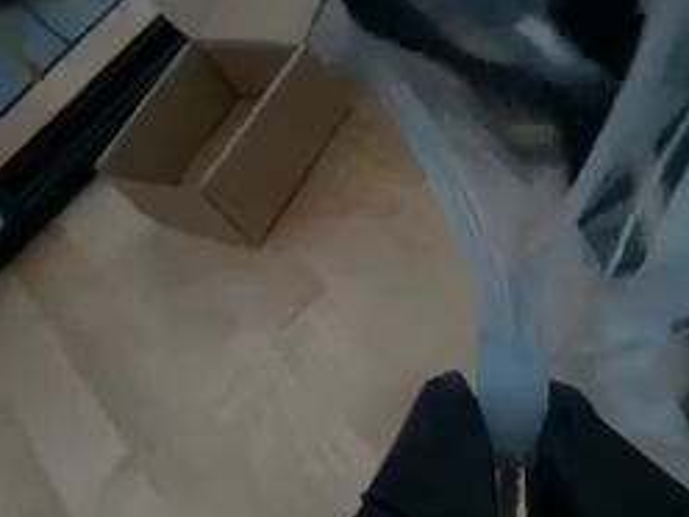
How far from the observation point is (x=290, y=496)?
15.44 inches

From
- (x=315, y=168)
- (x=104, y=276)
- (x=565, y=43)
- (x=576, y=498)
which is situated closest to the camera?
(x=576, y=498)

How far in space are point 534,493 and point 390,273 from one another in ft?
1.175

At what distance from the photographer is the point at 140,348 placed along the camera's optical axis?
504 mm

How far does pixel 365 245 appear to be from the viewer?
0.459m

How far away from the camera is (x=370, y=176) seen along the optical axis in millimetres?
490

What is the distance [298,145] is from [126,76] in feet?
0.728

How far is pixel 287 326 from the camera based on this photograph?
455 mm

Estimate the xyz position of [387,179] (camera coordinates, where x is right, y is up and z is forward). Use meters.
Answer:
(0.024, 0.042, 0.482)

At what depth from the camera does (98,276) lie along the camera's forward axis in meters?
0.566

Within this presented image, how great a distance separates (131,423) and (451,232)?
19.2 cm

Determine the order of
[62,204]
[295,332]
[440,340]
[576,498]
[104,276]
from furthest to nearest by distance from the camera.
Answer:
1. [62,204]
2. [104,276]
3. [295,332]
4. [440,340]
5. [576,498]

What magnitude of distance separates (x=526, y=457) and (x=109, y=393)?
438 mm

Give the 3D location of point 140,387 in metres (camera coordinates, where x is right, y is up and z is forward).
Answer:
(-0.107, -0.069, 0.485)

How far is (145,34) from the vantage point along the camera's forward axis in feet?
2.248

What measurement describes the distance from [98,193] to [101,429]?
0.199 metres

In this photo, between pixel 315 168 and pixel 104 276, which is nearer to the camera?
pixel 315 168

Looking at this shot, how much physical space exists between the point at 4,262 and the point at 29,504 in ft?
0.678

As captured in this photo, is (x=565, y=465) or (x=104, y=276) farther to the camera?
(x=104, y=276)

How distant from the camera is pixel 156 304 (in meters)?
0.519

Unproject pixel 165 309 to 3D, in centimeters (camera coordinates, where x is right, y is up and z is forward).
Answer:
(-9.9, -2.9, 51.2)

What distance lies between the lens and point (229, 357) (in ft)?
1.523

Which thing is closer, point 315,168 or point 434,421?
point 434,421
